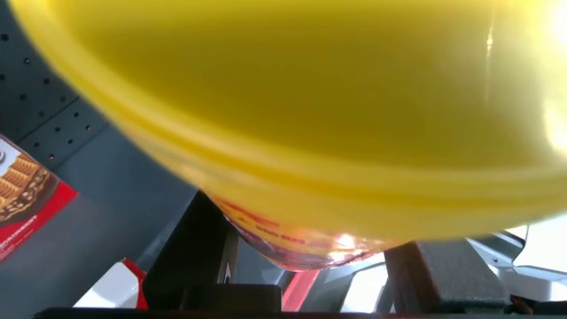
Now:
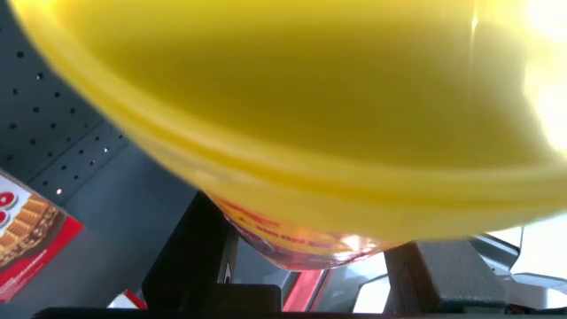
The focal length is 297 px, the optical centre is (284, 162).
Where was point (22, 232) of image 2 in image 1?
[10, 194]
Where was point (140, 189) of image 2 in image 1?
[138, 158]
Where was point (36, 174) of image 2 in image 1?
[27, 133]
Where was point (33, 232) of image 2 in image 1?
[22, 195]
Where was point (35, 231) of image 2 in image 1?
[24, 194]
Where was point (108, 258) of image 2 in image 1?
[102, 228]
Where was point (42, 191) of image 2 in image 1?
[33, 153]
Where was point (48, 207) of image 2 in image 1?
[38, 169]
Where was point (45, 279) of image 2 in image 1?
[35, 246]
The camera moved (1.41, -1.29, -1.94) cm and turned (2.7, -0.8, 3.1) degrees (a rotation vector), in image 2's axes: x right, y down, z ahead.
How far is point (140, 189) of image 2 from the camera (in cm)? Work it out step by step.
Same point in image 1: (138, 158)
Lens distortion: small
Corrected for the turn = (138, 158) rotated by (-2.7, 0.8, -3.1) degrees = (143, 180)
Parallax in y = 180 − 189 = -9 px, too small to triangulate
Depth by eye ≈ 37.7 cm
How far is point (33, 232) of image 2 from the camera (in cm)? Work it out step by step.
Same point in image 1: (22, 195)
Lens distortion: small
Corrected for the turn = (22, 195) rotated by (-2.7, 0.8, -3.1) degrees = (30, 223)
Parallax in y = 223 − 232 = -9 px, too small to triangulate
Depth by eye ≈ 29.0 cm
